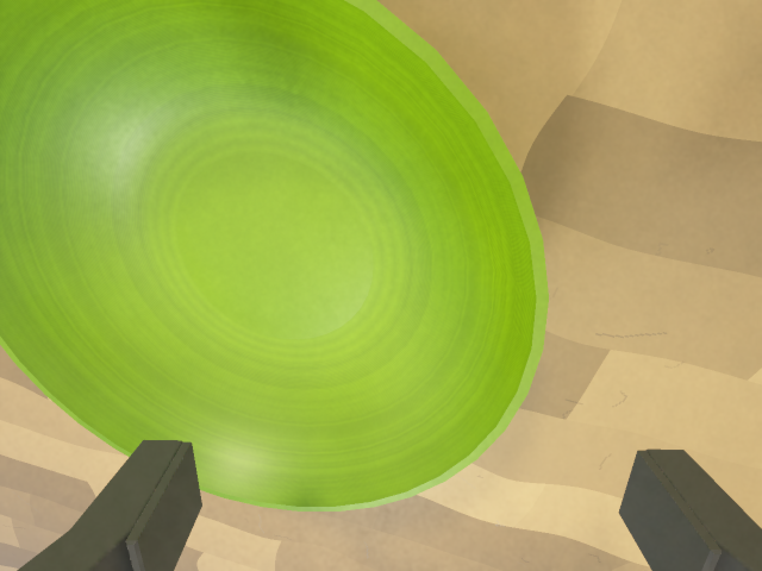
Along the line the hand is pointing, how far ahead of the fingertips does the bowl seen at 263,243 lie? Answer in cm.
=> 8 cm
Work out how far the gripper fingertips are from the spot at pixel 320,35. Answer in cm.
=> 11 cm
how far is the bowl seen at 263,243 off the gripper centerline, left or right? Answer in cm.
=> 5 cm left
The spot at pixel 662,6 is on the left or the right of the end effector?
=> right
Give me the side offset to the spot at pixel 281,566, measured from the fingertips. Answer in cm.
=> 7 cm left
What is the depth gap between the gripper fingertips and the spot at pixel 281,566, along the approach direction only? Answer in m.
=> 0.12 m
